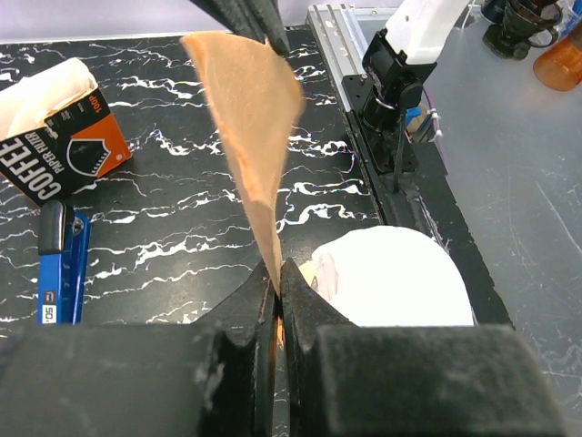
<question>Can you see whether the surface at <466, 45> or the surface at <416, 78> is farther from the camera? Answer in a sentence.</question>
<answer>Out of the surface at <466, 45> and the surface at <416, 78>, the one further from the camera is the surface at <466, 45>.</answer>
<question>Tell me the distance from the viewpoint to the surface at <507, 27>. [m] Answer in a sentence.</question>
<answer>Looking through the camera, the surface at <507, 27> is about 0.664 m away.</answer>
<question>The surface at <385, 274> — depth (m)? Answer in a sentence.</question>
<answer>The surface at <385, 274> is at a depth of 0.207 m.</answer>
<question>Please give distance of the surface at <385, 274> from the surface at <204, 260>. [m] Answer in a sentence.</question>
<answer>A string stretched from the surface at <385, 274> to the surface at <204, 260> would measure 0.289 m.</answer>
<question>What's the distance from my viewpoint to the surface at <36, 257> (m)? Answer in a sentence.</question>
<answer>The camera sees the surface at <36, 257> at a depth of 0.426 m.</answer>
